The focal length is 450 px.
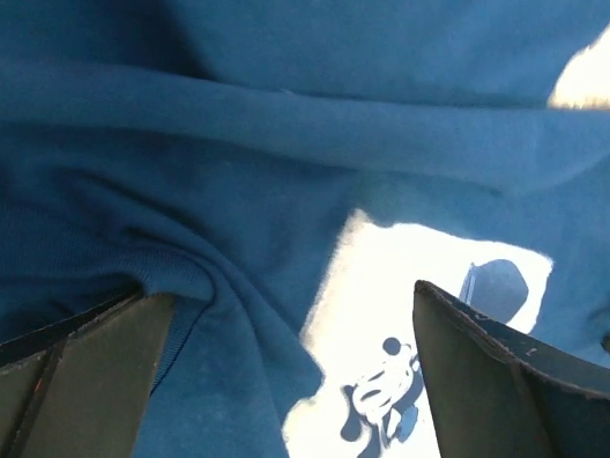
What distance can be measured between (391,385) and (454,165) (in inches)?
4.59

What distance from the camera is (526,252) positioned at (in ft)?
0.86

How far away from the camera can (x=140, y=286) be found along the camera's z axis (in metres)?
0.13

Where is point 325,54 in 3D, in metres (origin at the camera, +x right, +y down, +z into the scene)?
(0.007, -0.057, 0.148)

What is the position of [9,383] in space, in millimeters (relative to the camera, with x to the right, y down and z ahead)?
(-47, 25, 71)

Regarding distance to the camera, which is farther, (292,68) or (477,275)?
(477,275)

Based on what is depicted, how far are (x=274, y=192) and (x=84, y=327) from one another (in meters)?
0.08

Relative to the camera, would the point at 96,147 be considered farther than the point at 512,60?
No

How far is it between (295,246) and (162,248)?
0.05m

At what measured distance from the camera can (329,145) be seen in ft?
0.52

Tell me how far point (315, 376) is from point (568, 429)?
0.15 m

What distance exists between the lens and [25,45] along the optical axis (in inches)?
4.21

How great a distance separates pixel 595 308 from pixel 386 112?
0.918 feet

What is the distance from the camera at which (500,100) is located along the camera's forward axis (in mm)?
203

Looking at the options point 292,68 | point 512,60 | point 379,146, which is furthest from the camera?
point 512,60

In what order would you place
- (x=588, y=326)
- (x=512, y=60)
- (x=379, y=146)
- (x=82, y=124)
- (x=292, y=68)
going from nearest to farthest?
1. (x=82, y=124)
2. (x=292, y=68)
3. (x=379, y=146)
4. (x=512, y=60)
5. (x=588, y=326)

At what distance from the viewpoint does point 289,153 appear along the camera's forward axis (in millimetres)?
151

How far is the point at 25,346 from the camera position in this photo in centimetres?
8.8

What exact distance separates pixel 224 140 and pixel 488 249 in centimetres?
16.5

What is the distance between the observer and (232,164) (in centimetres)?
14.7

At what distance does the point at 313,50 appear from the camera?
0.479ft

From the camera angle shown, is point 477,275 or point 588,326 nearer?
point 477,275

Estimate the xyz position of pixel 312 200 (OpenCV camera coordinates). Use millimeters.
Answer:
(3, -10, 167)
